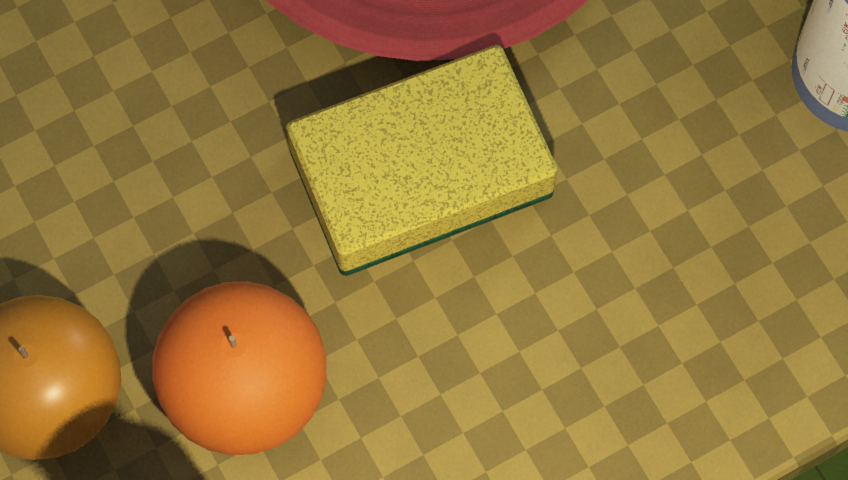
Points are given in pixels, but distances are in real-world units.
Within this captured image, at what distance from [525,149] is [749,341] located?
133mm

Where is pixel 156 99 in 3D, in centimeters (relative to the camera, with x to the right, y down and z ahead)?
(-12.5, -6.6, 103.6)

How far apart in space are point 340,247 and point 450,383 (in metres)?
0.08

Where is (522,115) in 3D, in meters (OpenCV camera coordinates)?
(0.044, -0.056, 0.999)

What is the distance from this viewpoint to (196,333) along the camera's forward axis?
3.048 feet

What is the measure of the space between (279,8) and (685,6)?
0.19 meters

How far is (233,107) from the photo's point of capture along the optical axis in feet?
3.40

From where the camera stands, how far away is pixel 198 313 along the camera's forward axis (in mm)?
935

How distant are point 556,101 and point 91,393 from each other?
0.26 metres

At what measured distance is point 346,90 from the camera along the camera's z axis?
1.04 m

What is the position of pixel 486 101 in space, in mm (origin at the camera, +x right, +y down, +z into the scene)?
(28, -63, 1001)

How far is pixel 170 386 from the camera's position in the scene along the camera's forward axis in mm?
932

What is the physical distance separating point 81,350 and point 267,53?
0.19 metres

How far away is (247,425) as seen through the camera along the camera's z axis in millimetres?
927

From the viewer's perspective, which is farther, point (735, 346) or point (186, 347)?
point (735, 346)

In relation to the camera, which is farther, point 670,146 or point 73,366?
point 670,146

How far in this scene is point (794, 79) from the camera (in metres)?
1.04

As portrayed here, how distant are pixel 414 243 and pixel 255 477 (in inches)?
5.00

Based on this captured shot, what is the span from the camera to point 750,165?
40.40 inches

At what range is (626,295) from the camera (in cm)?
100.5
